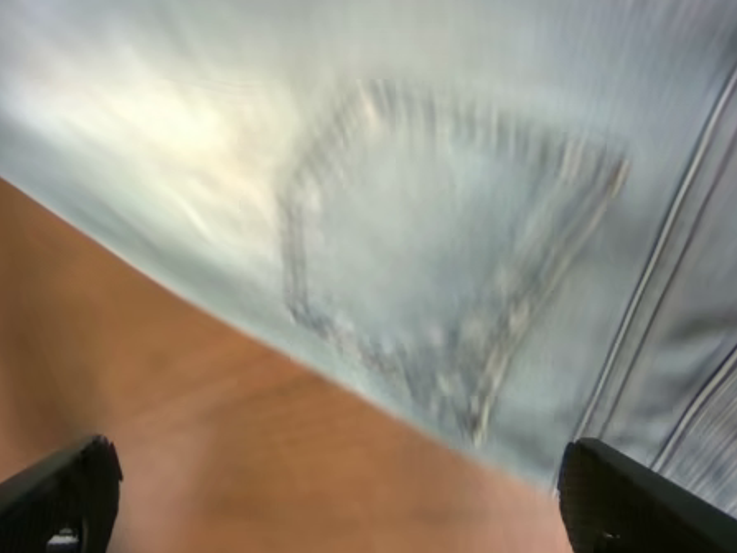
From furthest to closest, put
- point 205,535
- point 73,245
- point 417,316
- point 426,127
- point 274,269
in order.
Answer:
point 205,535 > point 73,245 > point 274,269 > point 417,316 > point 426,127

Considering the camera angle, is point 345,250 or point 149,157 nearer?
point 345,250

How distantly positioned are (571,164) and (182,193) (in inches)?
7.71

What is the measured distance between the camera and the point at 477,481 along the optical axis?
0.265m

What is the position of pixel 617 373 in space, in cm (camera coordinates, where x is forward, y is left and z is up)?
(22.3, -10.1, -3.9)

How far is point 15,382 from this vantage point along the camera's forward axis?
414mm

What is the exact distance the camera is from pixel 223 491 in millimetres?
348

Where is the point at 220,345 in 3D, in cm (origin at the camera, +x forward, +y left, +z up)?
(30.9, 8.7, -4.0)

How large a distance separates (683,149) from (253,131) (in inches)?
7.09

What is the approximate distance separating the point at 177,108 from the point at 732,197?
246 millimetres

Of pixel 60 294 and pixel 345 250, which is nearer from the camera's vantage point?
pixel 345 250

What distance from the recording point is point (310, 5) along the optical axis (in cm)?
22.6

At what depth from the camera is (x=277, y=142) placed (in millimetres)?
253

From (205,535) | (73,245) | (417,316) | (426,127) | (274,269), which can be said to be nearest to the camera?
(426,127)

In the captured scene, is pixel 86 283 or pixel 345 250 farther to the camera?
pixel 86 283

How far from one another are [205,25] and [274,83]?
4.6 cm

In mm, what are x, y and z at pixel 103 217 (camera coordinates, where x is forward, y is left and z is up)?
(317, 163, 36)

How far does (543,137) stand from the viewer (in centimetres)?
20.6

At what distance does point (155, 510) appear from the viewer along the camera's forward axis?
15.23 inches

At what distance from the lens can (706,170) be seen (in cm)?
18.9

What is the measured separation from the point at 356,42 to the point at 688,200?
0.141 metres

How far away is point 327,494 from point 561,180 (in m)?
0.215

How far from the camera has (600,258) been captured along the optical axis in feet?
0.694
